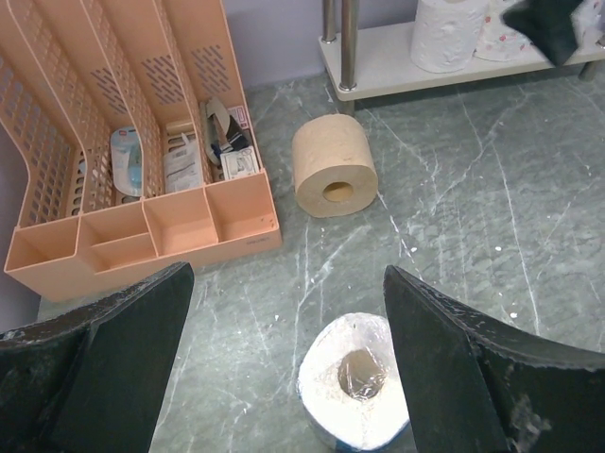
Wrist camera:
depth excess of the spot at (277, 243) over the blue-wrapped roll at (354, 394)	21 centimetres
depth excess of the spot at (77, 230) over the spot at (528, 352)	39 centimetres
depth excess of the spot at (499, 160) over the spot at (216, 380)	16 centimetres
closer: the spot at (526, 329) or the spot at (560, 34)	the spot at (560, 34)
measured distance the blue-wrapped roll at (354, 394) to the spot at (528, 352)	27 centimetres
